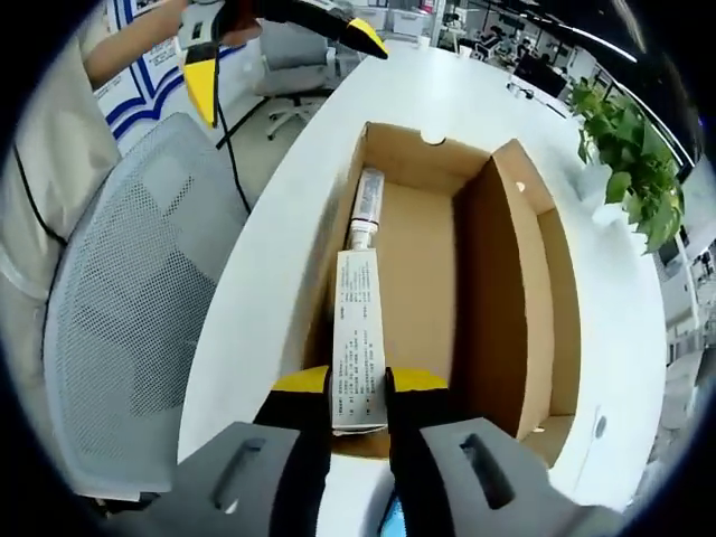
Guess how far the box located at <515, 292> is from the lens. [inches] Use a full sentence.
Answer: The box located at <515, 292> lies at roughly 6.2 in from the camera.
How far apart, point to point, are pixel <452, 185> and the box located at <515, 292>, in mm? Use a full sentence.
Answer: In the real scene, pixel <452, 185> and the box located at <515, 292> are separated by 174 mm, point to point.
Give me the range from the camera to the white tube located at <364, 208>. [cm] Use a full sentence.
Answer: The distance from the camera to the white tube located at <364, 208> is 24.5 cm.
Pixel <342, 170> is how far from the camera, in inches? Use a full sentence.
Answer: Pixel <342, 170> has a depth from the camera of 12.4 in.
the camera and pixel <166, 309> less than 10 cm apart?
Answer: No.
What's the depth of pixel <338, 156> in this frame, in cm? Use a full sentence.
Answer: The distance from the camera to pixel <338, 156> is 33.0 cm.
